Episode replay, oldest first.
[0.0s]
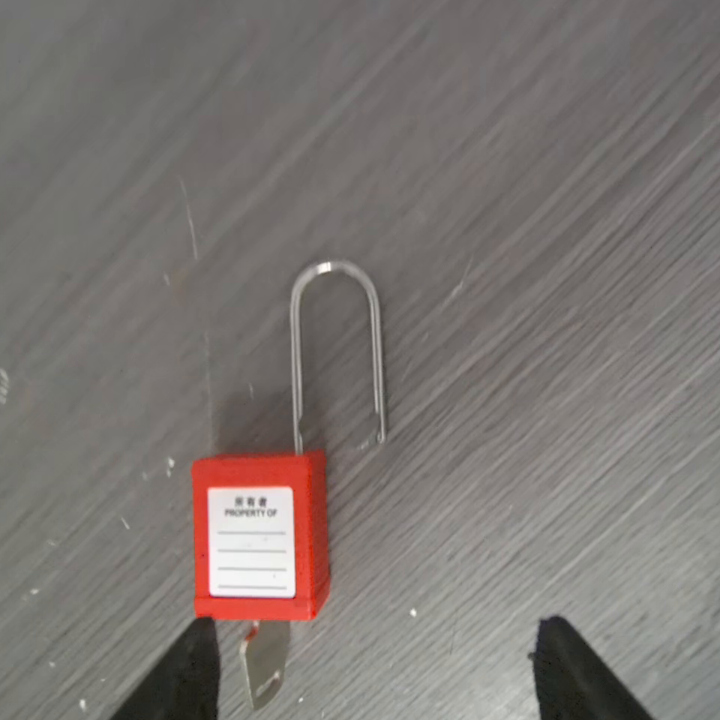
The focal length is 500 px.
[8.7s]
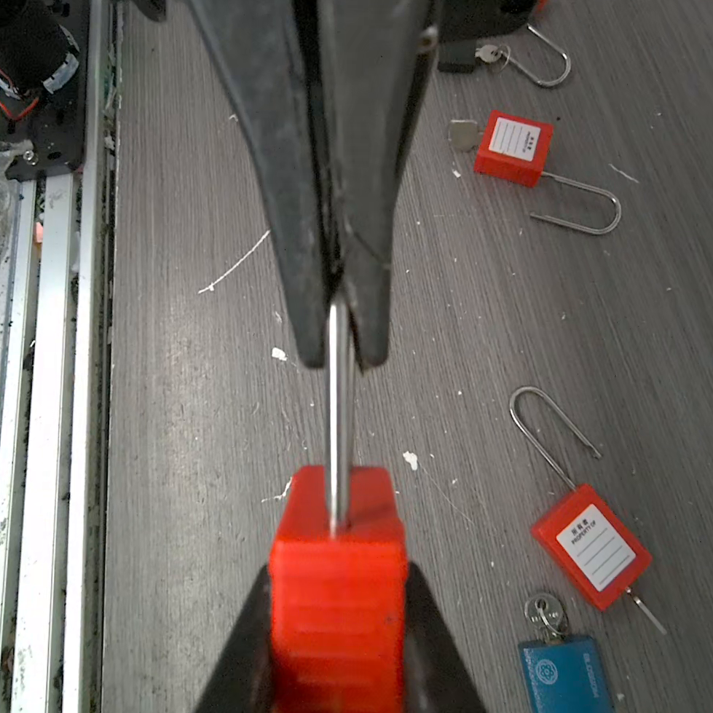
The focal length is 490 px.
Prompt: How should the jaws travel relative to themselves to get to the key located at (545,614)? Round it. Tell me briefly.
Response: Travel 11 cm right, 17 cm down and 10 cm forward.

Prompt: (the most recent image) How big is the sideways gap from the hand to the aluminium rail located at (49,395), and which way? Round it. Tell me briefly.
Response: That's 19 cm left.

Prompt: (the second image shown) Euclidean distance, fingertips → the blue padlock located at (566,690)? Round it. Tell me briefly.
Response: Estimated at 23 cm.

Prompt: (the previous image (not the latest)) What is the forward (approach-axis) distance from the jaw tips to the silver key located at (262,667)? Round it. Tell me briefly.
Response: Approx. 5 cm.

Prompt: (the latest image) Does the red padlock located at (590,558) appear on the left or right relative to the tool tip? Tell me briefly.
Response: right

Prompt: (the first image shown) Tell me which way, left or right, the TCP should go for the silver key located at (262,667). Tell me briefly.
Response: Confirmed: left.

